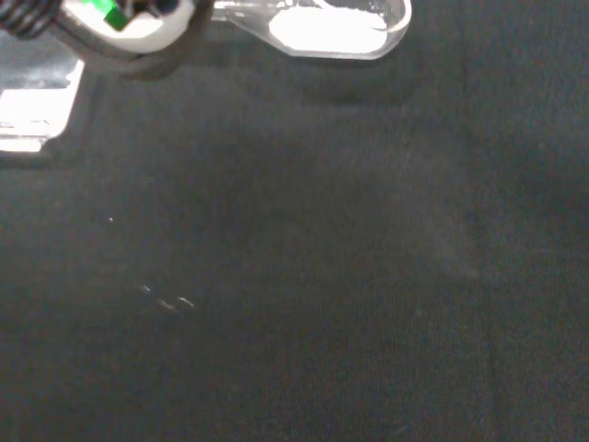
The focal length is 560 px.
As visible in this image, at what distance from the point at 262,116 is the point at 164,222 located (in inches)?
2.26

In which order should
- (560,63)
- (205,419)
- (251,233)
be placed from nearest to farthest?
1. (205,419)
2. (251,233)
3. (560,63)

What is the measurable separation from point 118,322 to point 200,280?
0.030m

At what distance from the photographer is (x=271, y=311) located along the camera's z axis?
187 mm

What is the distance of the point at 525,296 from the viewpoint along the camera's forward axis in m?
0.185

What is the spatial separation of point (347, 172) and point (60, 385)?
0.397 feet

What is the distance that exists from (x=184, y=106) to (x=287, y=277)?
8.6 cm

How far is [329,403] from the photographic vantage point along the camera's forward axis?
0.174 m

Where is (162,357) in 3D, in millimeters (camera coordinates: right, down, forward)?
(-44, 44, 183)

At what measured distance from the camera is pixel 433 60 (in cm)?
23.1

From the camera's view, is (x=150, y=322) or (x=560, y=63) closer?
(x=150, y=322)

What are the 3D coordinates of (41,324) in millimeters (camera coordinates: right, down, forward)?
(-85, 34, 190)

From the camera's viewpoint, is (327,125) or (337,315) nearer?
(337,315)

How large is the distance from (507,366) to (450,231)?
4.8 cm

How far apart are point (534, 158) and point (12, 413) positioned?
7.75 inches

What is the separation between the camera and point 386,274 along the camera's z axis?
19.0 cm

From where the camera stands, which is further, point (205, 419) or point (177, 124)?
point (177, 124)

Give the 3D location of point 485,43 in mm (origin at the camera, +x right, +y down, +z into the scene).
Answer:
(77, -73, 233)

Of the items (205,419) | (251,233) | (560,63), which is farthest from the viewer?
(560,63)

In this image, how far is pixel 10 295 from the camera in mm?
195

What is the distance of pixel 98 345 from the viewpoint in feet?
0.609

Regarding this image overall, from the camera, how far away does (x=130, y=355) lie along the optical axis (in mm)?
183

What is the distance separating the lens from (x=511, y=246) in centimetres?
19.3
